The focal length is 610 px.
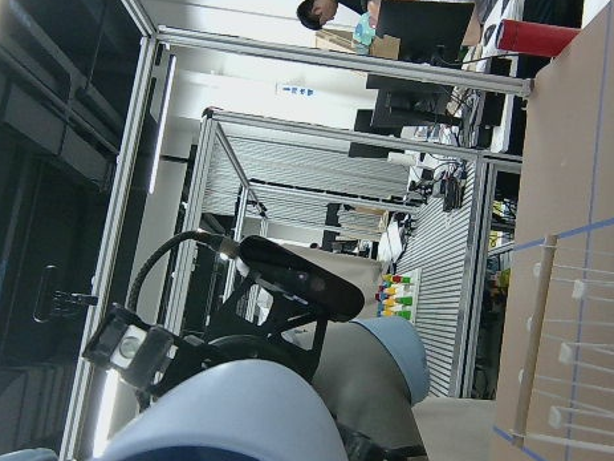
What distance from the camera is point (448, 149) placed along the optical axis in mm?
1941

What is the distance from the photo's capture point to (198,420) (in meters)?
0.157

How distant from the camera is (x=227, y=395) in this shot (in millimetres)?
176

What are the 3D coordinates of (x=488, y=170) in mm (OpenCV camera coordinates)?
(566, -186, 1904)

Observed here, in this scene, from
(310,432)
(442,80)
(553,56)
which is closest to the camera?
(310,432)

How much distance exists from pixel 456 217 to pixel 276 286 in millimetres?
1783

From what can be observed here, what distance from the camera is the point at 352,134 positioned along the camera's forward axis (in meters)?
1.992

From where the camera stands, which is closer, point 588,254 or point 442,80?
point 588,254

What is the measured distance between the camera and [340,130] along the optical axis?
199.5cm

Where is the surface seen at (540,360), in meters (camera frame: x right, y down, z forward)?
(0.433, 0.241, 1.138)

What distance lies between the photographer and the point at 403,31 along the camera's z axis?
2121 millimetres

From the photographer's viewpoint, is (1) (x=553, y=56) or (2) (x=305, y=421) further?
(1) (x=553, y=56)

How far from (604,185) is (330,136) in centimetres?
112.1

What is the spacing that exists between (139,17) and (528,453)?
1183 millimetres

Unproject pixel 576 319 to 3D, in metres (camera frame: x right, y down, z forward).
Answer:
(0.443, 0.146, 1.008)

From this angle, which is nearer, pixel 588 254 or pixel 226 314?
pixel 226 314

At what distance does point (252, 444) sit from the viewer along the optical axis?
0.150 m

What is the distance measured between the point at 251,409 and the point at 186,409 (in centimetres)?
1.7

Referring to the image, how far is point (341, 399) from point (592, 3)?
115.3cm

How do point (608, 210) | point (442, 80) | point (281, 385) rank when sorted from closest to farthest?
point (281, 385)
point (608, 210)
point (442, 80)

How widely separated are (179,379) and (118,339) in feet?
0.147

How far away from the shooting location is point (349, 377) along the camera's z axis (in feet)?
1.861

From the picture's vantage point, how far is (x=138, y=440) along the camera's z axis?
0.491 feet
